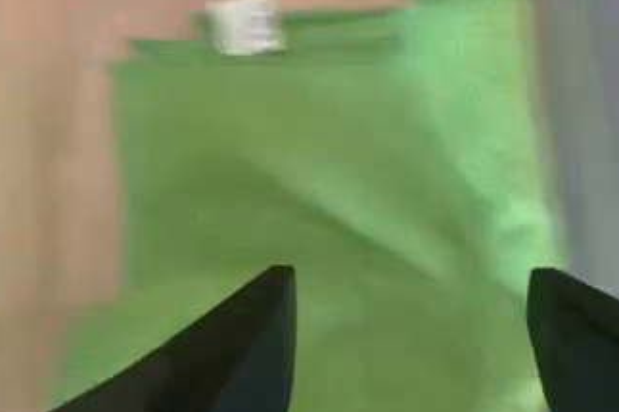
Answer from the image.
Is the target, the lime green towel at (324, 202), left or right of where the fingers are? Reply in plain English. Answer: Measured against the claw, the lime green towel at (324, 202) lies left.
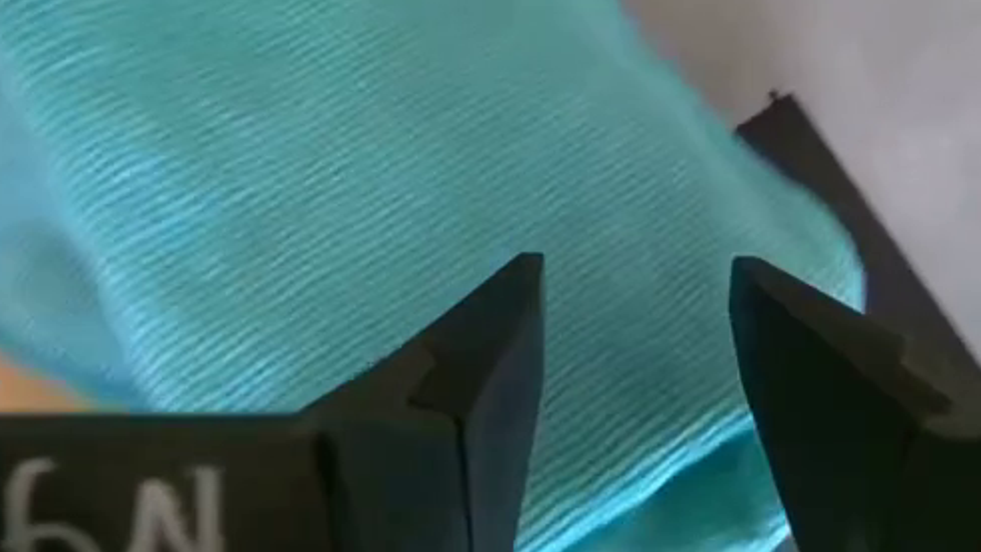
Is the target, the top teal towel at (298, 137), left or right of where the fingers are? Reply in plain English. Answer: Measured against the claw, the top teal towel at (298, 137) lies left.
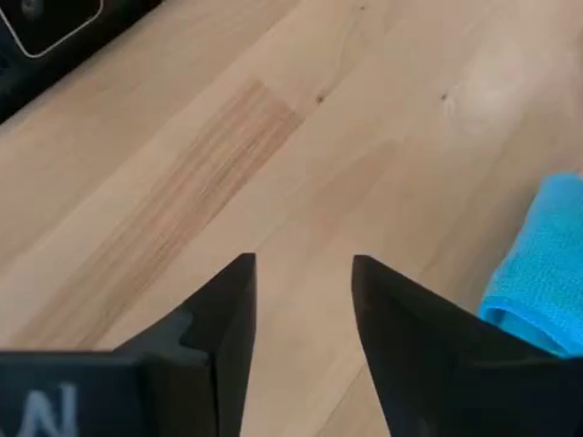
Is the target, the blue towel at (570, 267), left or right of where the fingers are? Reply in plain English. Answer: Measured against the claw, the blue towel at (570, 267) lies right.
